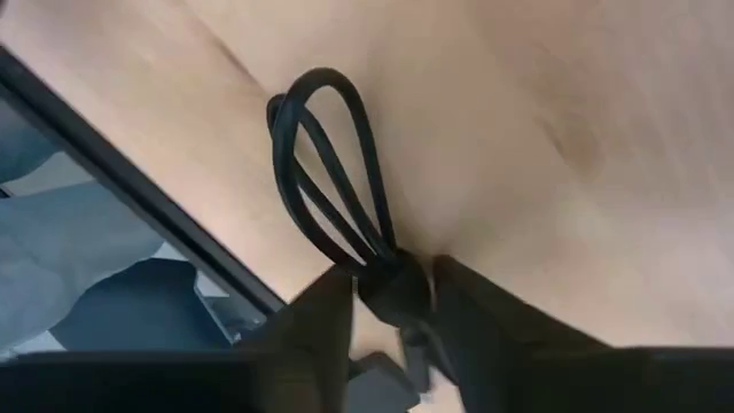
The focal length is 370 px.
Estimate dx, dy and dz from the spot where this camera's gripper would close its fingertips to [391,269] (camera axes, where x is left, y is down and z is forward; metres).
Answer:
(0.004, -0.004, -0.016)

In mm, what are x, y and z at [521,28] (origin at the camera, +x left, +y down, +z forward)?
(-27, -31, 64)

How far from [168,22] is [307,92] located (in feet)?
0.125

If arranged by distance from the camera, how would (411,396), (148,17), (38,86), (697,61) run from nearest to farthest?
(697,61), (148,17), (38,86), (411,396)

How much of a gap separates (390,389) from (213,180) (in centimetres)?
8.8

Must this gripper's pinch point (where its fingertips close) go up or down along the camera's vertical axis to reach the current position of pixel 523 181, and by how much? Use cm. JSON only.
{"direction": "up", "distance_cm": 2.4}

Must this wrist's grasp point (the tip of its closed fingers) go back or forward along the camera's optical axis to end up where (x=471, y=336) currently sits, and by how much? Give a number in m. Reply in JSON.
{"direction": "back", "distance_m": 0.028}

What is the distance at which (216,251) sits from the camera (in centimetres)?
12.1

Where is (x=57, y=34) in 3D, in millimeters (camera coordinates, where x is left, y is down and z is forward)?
(75, -43, 90)

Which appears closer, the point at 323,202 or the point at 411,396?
the point at 323,202

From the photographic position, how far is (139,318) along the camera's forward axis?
692 mm

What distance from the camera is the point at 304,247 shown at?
0.108 m

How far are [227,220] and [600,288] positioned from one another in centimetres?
10.1

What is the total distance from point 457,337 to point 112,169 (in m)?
0.111

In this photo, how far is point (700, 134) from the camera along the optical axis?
0.066m

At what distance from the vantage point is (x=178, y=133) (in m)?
0.097

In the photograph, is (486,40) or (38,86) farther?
(38,86)

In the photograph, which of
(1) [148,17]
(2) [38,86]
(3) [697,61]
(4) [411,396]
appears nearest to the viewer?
(3) [697,61]

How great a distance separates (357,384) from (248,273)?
5.3cm

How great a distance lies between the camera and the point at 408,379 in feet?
0.405

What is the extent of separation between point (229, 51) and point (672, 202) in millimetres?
97

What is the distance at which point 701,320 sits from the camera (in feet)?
0.285

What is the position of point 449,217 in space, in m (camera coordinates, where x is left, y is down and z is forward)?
(-0.020, 0.002, 0.089)

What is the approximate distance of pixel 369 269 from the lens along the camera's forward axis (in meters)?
0.094

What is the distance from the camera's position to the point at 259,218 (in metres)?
0.106

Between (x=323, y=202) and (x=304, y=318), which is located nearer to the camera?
(x=304, y=318)

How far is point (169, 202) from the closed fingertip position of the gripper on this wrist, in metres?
0.074
